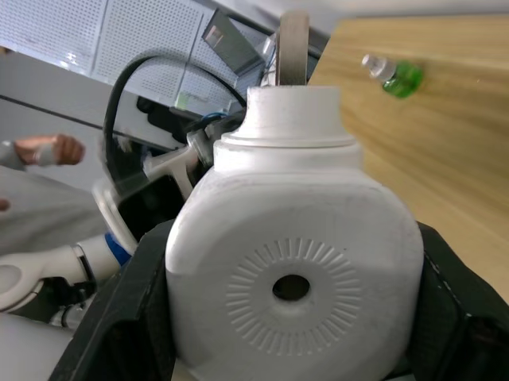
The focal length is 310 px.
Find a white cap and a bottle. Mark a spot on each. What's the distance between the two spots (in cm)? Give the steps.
White cap: pixel (382, 69), depth ≈ 39.5 cm
Bottle: pixel (400, 77), depth ≈ 40.1 cm
Gap across the image ≈ 2.7 cm
Depth gap = 40.1 − 39.5 = 0.6 cm
Straight-line distance = √(gap across the image² + depth gap²) = √(2.7² + 0.6²) = 2.8 cm
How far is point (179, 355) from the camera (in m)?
0.072
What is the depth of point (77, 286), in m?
0.315
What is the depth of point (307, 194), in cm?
6.3
